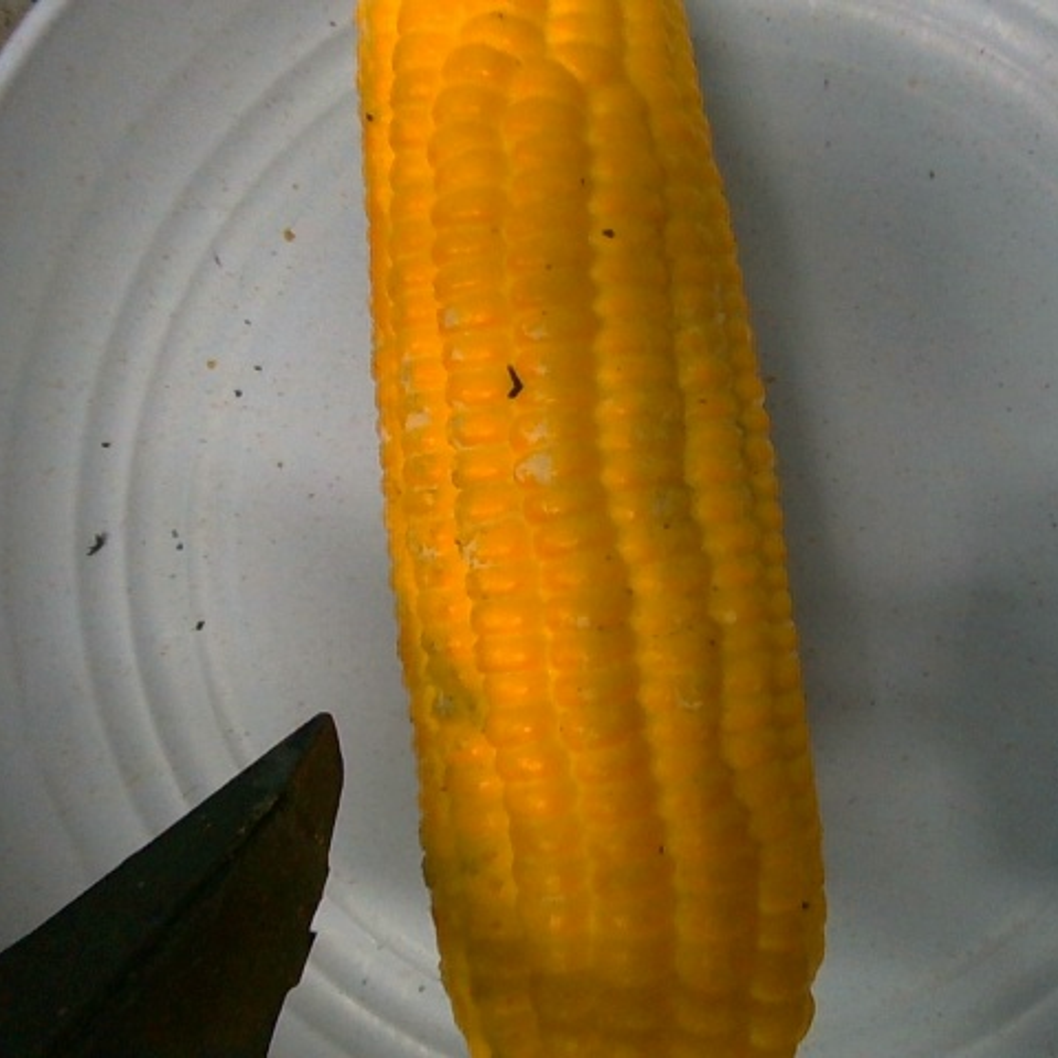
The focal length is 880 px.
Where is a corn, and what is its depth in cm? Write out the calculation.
Position in the image: (624, 865)
Endpoints: (390, 548), (778, 505)
Size in pixels = √((778 − 390)² + (548 − 505)²) = 390 px
Real size ≈ 4.3 cm
Distance = focal length × real size / size in pixels = 880 × 4.3 / 390 = 9.7 cm
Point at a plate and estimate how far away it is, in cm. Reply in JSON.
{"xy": [1026, 219], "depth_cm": 13.0}
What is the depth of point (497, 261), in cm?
8.9
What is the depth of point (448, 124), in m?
0.091
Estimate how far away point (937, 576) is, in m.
0.134
